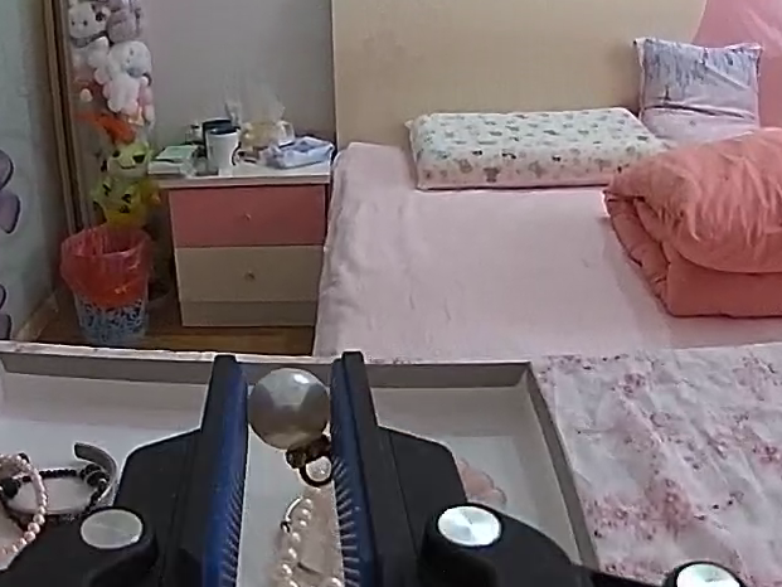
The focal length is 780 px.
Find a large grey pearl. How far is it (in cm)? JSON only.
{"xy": [287, 402], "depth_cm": 11.9}
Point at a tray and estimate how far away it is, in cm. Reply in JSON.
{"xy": [22, 402], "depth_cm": 45.3}
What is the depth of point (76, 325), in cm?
226.1
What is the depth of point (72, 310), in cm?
236.3
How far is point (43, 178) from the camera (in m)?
2.35
